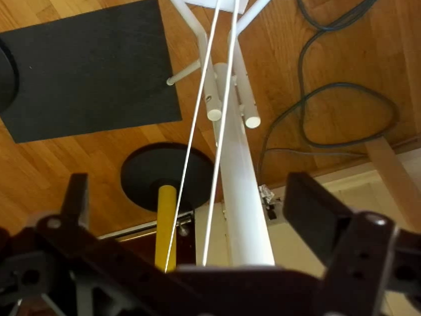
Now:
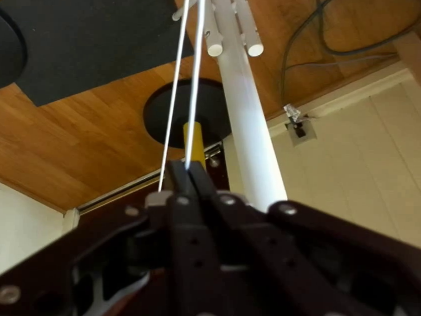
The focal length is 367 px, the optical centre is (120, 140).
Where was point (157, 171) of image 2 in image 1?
[124, 231]
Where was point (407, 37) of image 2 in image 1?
[377, 141]
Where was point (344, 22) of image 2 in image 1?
[323, 117]
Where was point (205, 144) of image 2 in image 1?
[179, 210]
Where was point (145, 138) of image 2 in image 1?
[119, 194]
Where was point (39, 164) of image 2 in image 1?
[3, 203]
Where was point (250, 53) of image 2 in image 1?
[247, 124]
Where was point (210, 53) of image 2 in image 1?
[209, 117]
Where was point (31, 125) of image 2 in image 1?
[5, 161]
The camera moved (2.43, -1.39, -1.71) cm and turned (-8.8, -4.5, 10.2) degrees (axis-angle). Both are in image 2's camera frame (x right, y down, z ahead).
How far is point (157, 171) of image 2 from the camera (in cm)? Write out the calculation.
Match in image 1: (124, 231)
Lens distortion: small
Corrected for the turn = (124, 231) rotated by (8.8, 4.5, -10.2) degrees = (163, 169)
Shift in x = 163 - 157 = 6 px, too small to triangulate
Depth ~ 169.1 cm
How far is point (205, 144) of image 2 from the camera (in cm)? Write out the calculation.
Match in image 1: (179, 210)
Lens distortion: small
Corrected for the turn = (179, 210) rotated by (8.8, 4.5, -10.2) degrees = (214, 140)
Shift in x = 214 - 205 = 9 px, too small to triangulate
Depth ~ 147.4 cm
